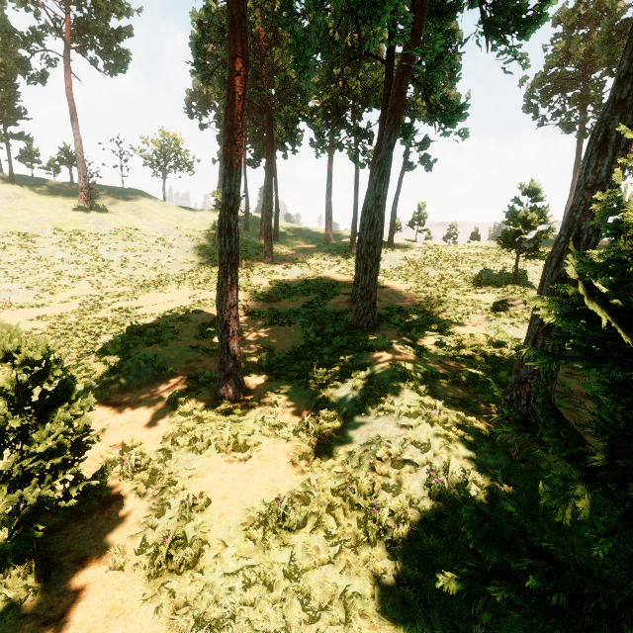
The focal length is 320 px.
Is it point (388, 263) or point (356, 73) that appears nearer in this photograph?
point (388, 263)

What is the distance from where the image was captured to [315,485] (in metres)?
5.64

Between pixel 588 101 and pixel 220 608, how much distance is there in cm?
4873

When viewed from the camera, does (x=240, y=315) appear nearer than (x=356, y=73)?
Yes

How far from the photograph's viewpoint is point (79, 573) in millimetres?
4629

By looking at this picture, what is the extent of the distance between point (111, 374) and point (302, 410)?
6.07 meters

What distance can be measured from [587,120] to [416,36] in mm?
32681

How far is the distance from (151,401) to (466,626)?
8.41 m

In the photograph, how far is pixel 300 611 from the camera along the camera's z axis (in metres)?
4.09

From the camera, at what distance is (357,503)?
5.24 metres

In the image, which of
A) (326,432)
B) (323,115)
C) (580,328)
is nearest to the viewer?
(580,328)

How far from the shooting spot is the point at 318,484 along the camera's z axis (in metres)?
5.64

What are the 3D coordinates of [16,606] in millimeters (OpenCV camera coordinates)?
(-3935, 3805, 4148)

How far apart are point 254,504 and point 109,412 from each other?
543cm

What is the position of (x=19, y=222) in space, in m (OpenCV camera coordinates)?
(-28.71, -9.13, 30.58)

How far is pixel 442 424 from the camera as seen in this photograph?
247 inches

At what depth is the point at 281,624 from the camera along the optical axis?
395cm

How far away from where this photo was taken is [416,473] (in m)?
5.52

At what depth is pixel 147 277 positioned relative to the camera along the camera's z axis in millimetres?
28422

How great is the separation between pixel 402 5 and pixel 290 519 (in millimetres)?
9773

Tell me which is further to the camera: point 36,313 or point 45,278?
point 45,278

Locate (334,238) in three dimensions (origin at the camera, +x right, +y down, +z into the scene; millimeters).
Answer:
(2936, -12457, 50781)

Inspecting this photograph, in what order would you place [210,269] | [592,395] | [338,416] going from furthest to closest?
1. [210,269]
2. [338,416]
3. [592,395]
